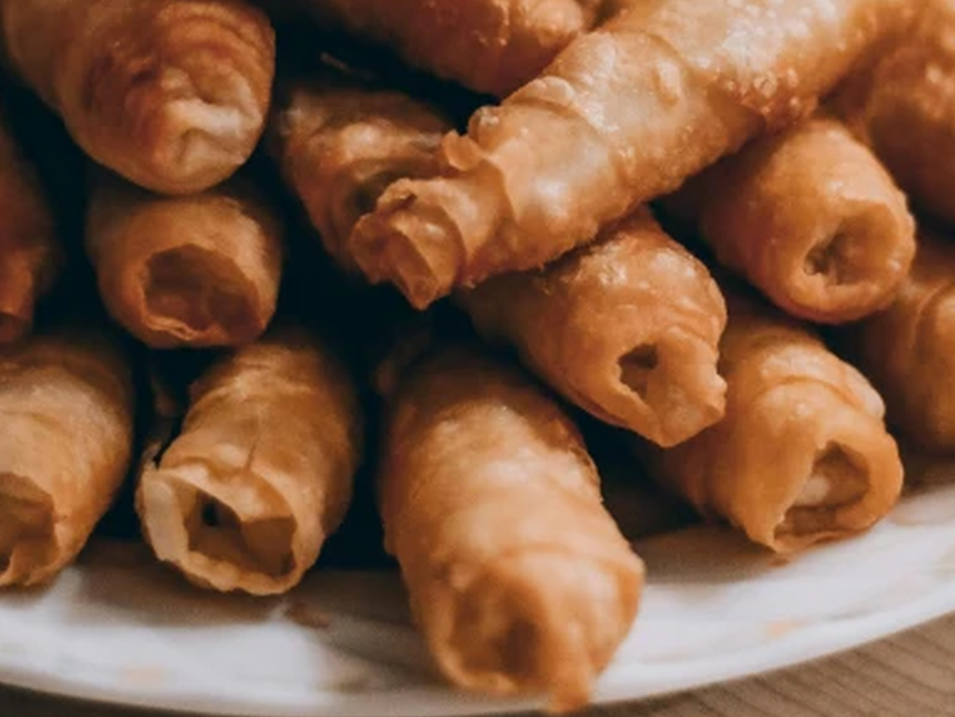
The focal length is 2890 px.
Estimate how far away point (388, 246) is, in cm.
37.0
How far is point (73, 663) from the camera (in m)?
0.358
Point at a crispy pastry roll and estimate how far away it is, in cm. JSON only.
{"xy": [666, 95], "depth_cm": 39.0}
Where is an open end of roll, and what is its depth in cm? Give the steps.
Pixel: (534, 631)
Endpoints: (437, 653), (621, 609)
Size in the image = √((621 − 437)² + (653 − 609)²) = 189 px
True size ≈ 2.3 cm
Depth = focal length × true size ÷ size in the image = 2890 × 2.3 ÷ 189 = 35.2 cm
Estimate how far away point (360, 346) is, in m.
0.404
